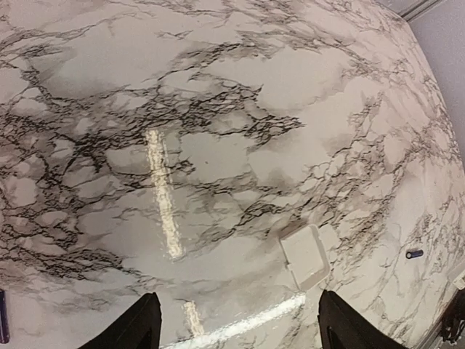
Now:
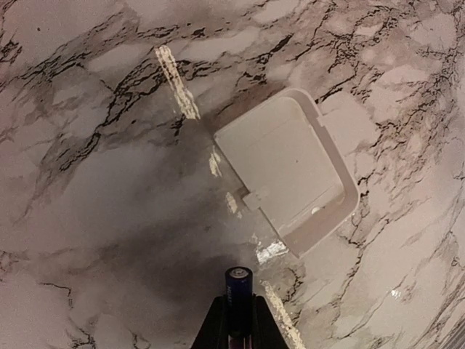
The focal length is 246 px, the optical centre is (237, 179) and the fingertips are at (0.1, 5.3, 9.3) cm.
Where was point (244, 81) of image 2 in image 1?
[293, 217]
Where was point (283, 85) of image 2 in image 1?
[306, 220]
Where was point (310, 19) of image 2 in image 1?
[320, 189]
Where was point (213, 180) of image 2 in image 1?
[276, 257]
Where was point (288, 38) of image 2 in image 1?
[310, 199]
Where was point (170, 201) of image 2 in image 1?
[259, 263]
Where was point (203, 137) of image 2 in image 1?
[276, 238]
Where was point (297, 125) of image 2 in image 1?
[309, 237]
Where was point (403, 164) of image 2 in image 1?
[351, 257]
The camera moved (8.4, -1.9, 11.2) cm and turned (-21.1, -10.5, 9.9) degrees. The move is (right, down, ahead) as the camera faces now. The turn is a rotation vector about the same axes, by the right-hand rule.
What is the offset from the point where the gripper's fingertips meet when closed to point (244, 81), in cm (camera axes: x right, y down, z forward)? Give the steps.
In image 1: (293, 217)
Lens distortion: small
Corrected for the turn = (293, 217) rotated by (21.1, 10.5, -9.9) degrees = (343, 110)
Parallax in x = 343 - 244 = 99 px
Pixels from centre = 343 - 237 = 106 px
Depth = (focal length × move right - pixels from centre × move ahead) / parallax = (246 × 8.4 - 106 × 11.2) / 99 = (2066.4 - 1187.2) / 99 = 879.2 / 99 = 8.9 cm
Right of the camera ≈ 0.3 cm
Down from the camera ≈ -3.7 cm
Offset = (right, down, depth) - fingertips = (0.3, -3.7, 8.9) - (0.1, 5.3, 9.3) = (0.2, -9.0, -0.4) cm
Between the fingers? no
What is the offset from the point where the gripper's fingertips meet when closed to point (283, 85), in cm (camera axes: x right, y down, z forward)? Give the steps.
In image 1: (306, 220)
Lens distortion: small
Corrected for the turn = (306, 220) rotated by (21.1, 10.5, -9.9) degrees = (358, 110)
Parallax in x = 358 - 283 = 75 px
Pixels from centre = 358 - 237 = 121 px
Depth = (focal length × move right - pixels from centre × move ahead) / parallax = (246 × 8.4 - 121 × 11.2) / 75 = (2066.4 - 1355.2) / 75 = 711.2 / 75 = 9.5 cm
Right of the camera ≈ 1.9 cm
Down from the camera ≈ -3.9 cm
Offset = (right, down, depth) - fingertips = (1.9, -3.9, 9.5) - (0.1, 5.3, 9.3) = (1.8, -9.2, 0.2) cm
Between the fingers? no
